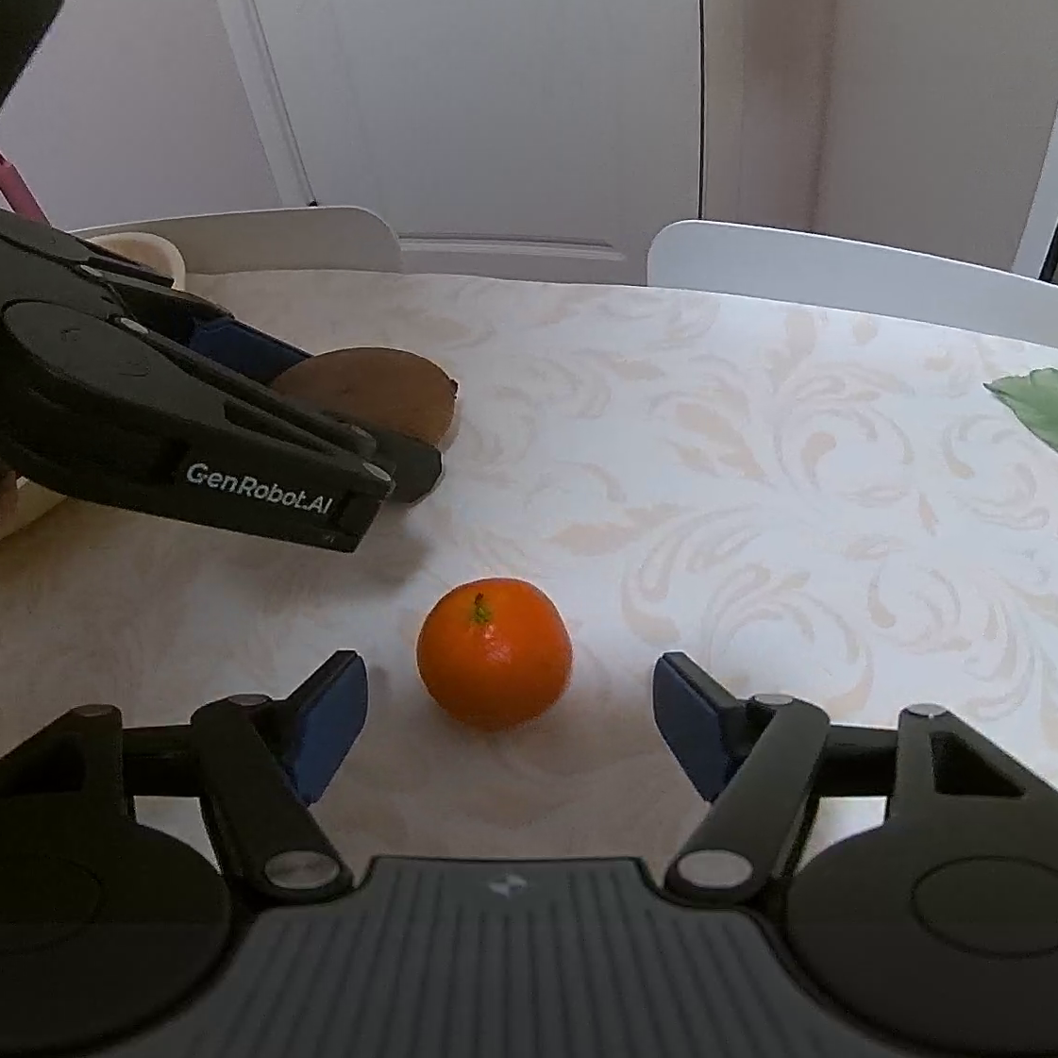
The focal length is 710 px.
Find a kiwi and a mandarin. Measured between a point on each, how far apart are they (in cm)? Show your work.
Kiwi: at (369, 392), depth ~ 20.9 cm
Mandarin: at (494, 656), depth ~ 15.5 cm
Difference in the image plane ~ 7.8 cm
Depth difference = 20.9 - 15.5 = 5.4 cm
Distance = sqrt(difference in the image plane**2 + depth difference**2) = sqrt(7.8**2 + 5.4**2) = 9.5 cm
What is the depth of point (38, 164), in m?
0.742
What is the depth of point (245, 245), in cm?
30.5
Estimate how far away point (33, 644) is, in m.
0.202
